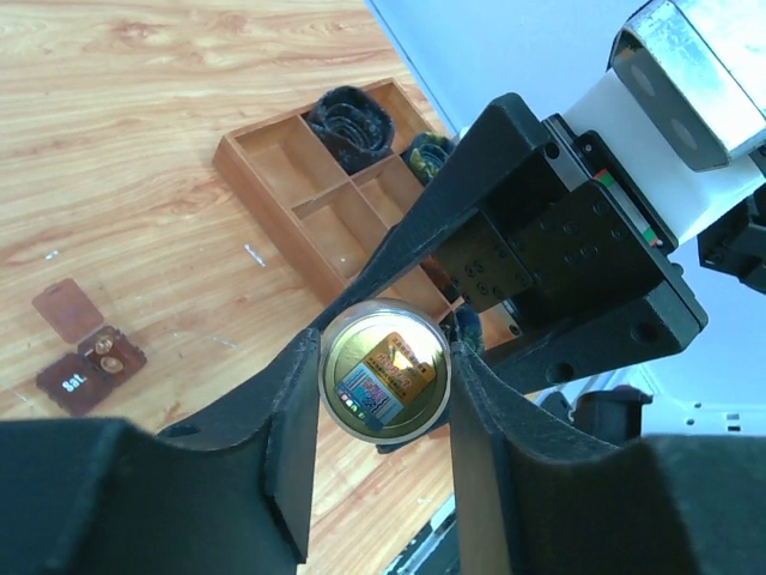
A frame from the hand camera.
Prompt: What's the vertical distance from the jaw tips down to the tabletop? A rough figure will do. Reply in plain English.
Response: The drop is 266 millimeters.

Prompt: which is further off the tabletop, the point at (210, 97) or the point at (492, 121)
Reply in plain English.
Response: The point at (492, 121) is higher.

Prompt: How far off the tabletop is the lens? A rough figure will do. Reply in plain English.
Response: The camera is at 387 millimeters.

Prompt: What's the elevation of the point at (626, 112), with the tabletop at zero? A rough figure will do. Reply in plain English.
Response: It's 337 millimeters up.

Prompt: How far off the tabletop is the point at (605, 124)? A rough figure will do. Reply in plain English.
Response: Its height is 330 millimeters.

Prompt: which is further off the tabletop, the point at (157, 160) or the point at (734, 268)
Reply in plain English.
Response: The point at (734, 268) is higher.

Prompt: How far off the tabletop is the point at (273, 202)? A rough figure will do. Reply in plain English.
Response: It's 44 millimeters up.

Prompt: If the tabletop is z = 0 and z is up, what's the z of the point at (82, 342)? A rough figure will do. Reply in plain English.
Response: It's 21 millimeters up.

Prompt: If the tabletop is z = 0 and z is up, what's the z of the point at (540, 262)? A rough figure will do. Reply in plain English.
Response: It's 285 millimeters up.

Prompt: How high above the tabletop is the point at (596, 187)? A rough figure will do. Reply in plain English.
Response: Its height is 321 millimeters.

